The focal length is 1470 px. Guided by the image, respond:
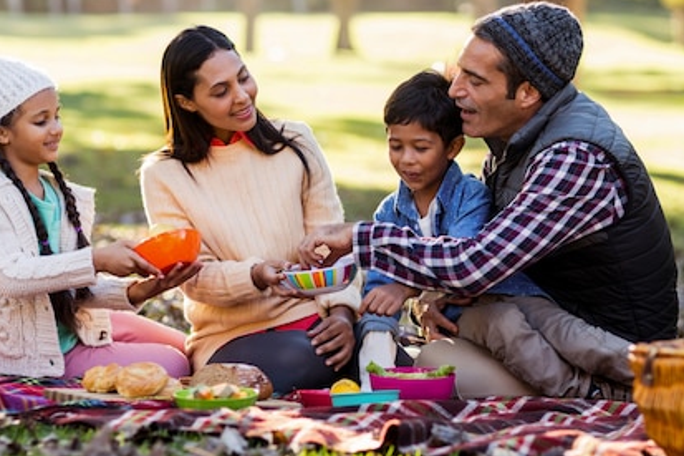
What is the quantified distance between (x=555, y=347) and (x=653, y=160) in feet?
53.3

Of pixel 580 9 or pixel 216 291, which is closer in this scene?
pixel 216 291

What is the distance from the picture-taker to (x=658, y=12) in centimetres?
7195

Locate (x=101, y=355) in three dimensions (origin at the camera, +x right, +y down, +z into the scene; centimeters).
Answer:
(-113, 60, 699)

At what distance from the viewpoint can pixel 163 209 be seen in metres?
6.91

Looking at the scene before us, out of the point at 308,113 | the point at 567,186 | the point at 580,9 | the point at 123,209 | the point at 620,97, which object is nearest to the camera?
the point at 567,186

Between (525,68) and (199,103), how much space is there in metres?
1.50

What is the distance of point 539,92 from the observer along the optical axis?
6447 mm

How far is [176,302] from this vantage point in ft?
31.9

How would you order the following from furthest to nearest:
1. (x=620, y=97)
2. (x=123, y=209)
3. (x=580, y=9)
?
(x=620, y=97)
(x=580, y=9)
(x=123, y=209)

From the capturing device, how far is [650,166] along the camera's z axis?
21397 mm

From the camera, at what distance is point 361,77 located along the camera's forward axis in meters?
37.2

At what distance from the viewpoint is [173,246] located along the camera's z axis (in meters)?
6.33

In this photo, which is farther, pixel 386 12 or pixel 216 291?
pixel 386 12

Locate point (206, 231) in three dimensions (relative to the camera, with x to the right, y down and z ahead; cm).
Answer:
(-63, 2, 692)

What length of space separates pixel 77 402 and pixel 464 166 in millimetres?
14990

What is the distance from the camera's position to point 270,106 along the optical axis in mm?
29131

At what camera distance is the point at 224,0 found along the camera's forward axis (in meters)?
76.3

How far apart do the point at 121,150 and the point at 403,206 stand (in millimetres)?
15446

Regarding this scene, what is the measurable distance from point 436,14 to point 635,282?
60.9 m

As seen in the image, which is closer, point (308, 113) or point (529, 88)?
point (529, 88)

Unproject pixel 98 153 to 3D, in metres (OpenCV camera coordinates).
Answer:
(-3.47, -1.06, 21.21)

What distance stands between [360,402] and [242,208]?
125 centimetres
